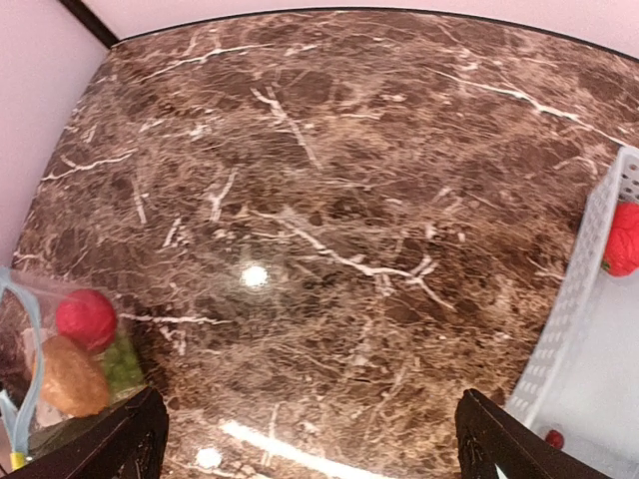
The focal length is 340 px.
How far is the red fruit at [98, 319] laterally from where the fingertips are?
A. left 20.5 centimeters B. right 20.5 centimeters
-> A.
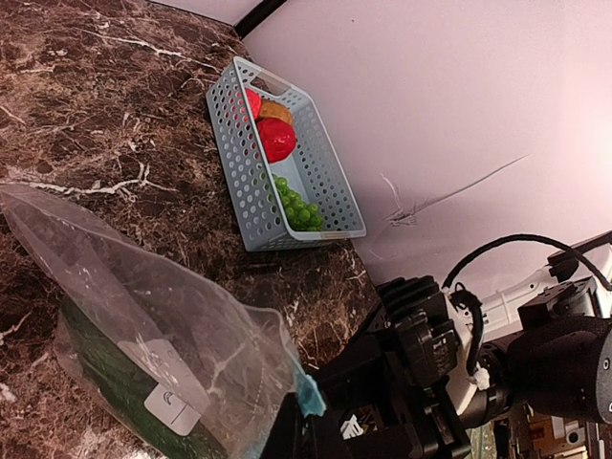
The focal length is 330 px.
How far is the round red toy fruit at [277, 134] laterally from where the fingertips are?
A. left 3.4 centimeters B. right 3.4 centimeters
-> A.
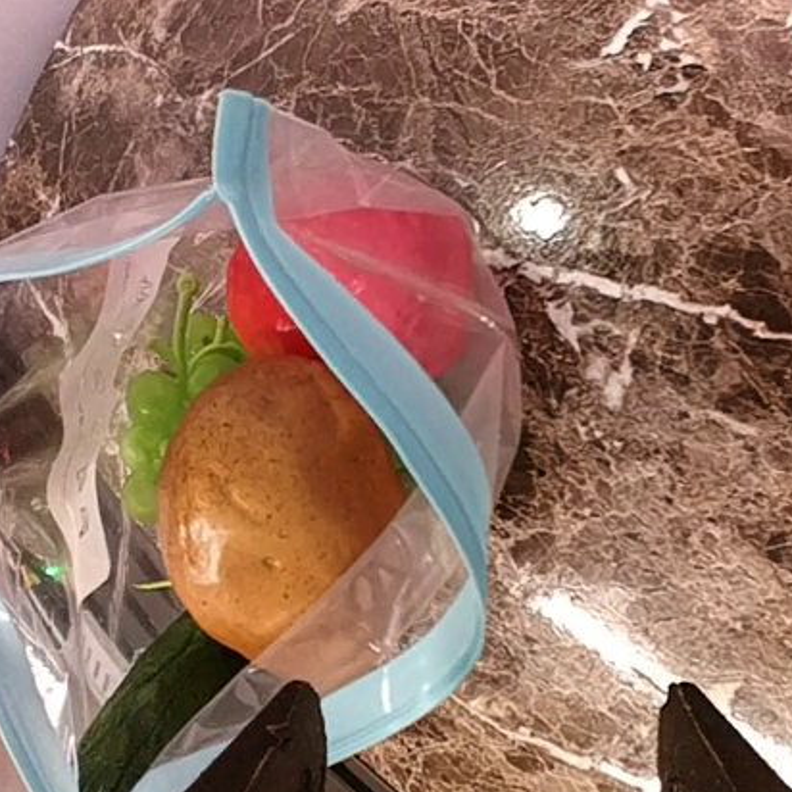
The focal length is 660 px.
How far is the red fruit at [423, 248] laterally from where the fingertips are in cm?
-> left 1.8 centimeters
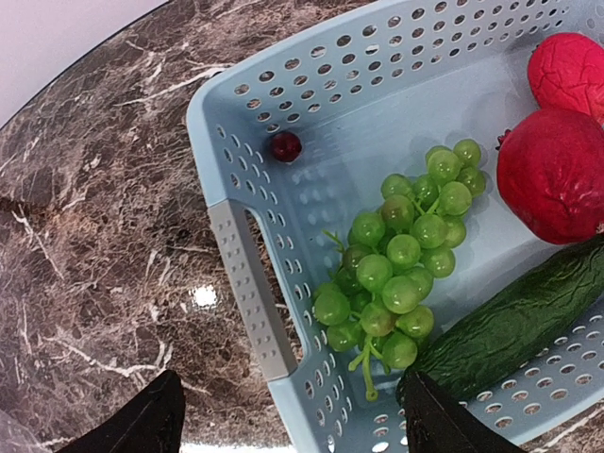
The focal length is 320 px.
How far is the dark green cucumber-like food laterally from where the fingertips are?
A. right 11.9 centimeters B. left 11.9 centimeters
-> A.
